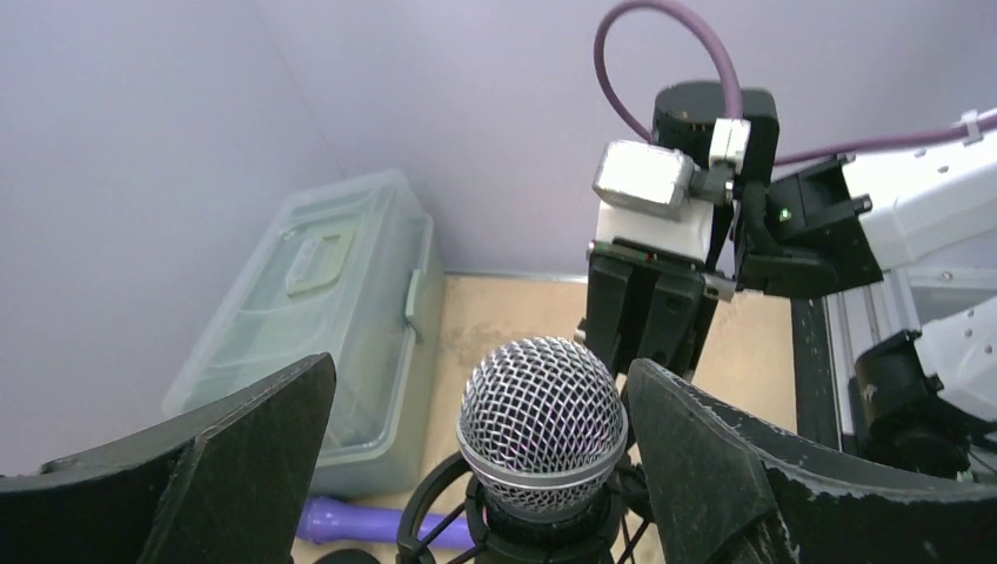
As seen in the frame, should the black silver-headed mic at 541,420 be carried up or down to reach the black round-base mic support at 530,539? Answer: down
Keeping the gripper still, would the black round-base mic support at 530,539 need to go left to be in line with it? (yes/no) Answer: yes
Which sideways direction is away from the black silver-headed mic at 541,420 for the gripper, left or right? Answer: left
